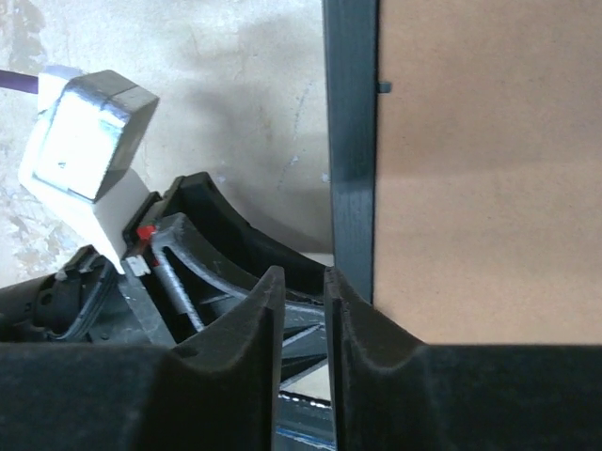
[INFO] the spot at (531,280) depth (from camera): 236 millimeters
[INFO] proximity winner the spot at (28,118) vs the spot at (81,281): the spot at (81,281)
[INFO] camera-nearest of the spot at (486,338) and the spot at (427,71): the spot at (427,71)
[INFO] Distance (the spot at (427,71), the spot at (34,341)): 221 millimeters
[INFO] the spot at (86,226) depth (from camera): 166 millimeters
